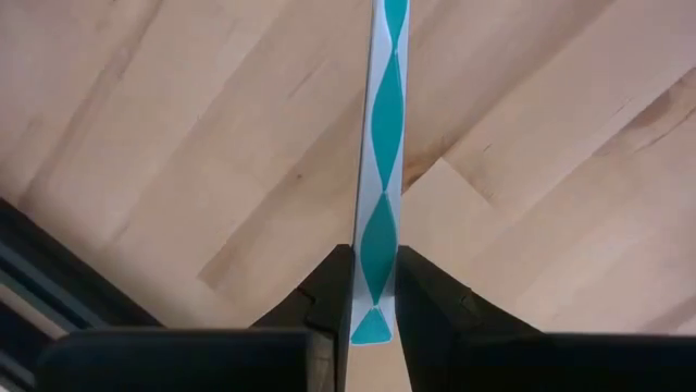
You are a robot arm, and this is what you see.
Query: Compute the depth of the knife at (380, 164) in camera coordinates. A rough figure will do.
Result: The depth is 95 millimetres.
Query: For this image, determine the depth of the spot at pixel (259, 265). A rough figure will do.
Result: I'd estimate 178 millimetres.
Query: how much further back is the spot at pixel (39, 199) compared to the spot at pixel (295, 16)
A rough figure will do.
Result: Estimated 31 millimetres.
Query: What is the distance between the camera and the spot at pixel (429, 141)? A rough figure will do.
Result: The depth is 156 millimetres.
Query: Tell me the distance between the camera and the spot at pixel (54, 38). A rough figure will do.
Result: It's 157 millimetres away.
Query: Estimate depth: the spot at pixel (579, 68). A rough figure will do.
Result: The spot at pixel (579, 68) sits about 143 millimetres away.
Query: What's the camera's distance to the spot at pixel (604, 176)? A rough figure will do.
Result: The depth is 154 millimetres.
